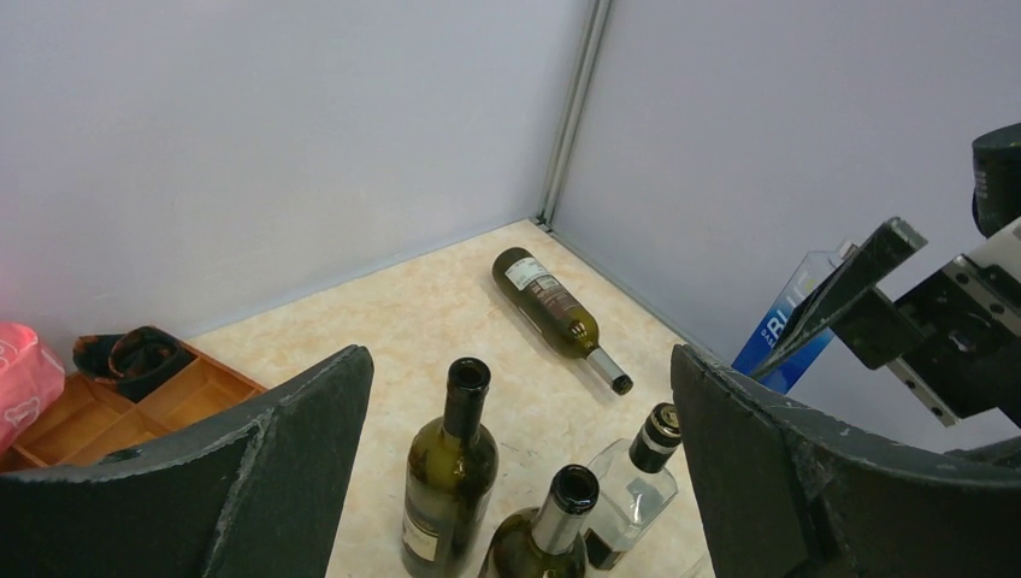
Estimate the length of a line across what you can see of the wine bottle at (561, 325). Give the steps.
True span ≈ 7.3 cm
Edge pixels: (546, 341), (580, 306)
Span in the image = √((580 - 546)² + (341 - 306)²) = 49 px
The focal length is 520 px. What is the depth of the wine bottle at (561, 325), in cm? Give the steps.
Distance = focal length · true span / span in the image = 520 · 7.3 / 49 = 77.5 cm
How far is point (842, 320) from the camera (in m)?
0.33
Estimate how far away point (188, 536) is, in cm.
6.7
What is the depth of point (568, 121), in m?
0.97
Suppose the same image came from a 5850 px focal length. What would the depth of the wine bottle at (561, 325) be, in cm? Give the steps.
Distance = focal length · true span / span in the image = 5850 · 7.3 / 49 = 871.5 cm
